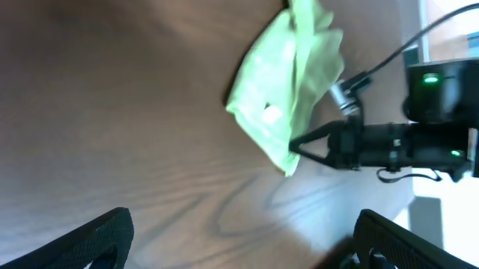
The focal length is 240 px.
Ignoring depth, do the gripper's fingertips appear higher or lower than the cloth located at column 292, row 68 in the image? Lower
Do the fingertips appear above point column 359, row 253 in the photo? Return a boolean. True
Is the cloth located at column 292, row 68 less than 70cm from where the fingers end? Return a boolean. True
